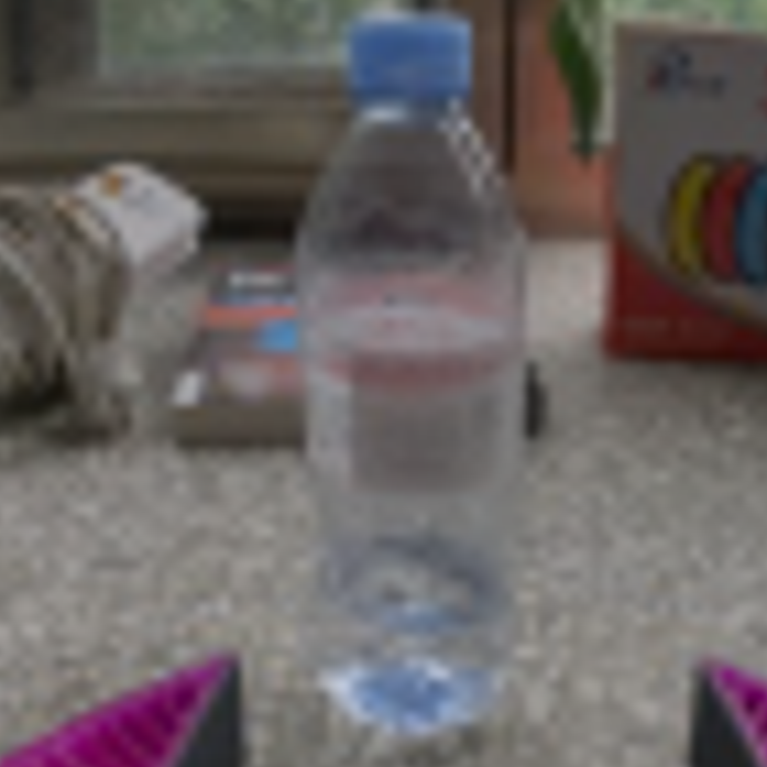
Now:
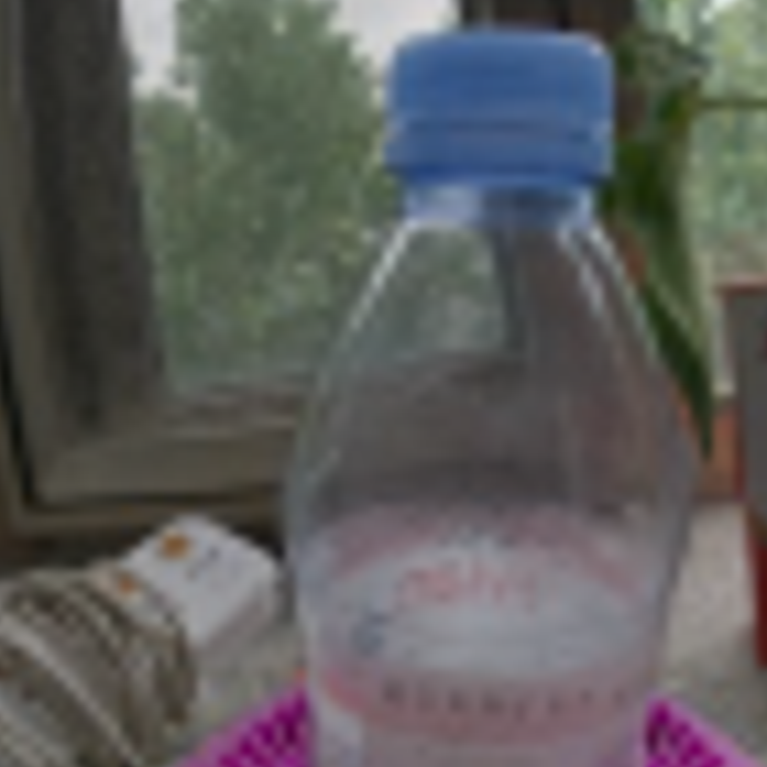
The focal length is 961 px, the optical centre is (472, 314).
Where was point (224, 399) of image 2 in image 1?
[149, 84]
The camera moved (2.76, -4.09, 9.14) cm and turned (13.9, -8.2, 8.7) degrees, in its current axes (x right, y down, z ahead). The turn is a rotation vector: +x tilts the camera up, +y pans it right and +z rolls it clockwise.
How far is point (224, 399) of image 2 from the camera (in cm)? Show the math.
Same point in image 1: (149, 84)
Lens distortion: too large to triangulate
Depth ≈ 85.6 cm
